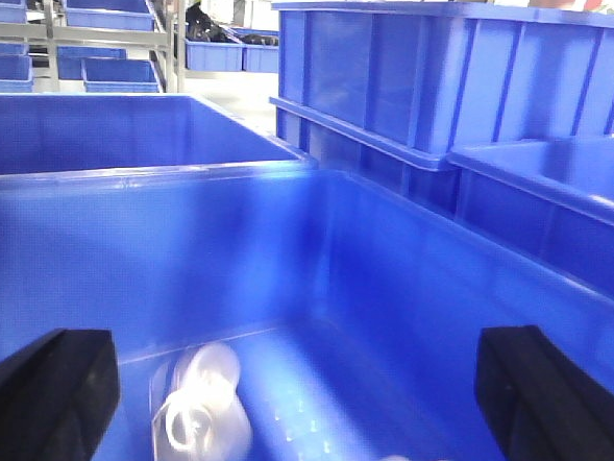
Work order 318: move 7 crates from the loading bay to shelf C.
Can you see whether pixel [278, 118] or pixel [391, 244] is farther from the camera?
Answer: Probably pixel [278, 118].
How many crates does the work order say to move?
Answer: The work order says to move 7 crates.
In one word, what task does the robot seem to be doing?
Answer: Picking
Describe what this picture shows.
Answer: A dark two-fingered gripper is over an open blue bin with a pale, shiny item inside, and more blue bins stand around it.
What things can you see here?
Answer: I can see several blue bins, two dark gripper fingers, and a pale shiny item in the nearest bin.
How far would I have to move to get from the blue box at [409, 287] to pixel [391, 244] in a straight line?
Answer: Somewhere around 0.038 m.
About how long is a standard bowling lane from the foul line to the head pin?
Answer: It is 60 feet, or about 18.3 metres, long.
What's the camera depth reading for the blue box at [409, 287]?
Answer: About 0.415 m.
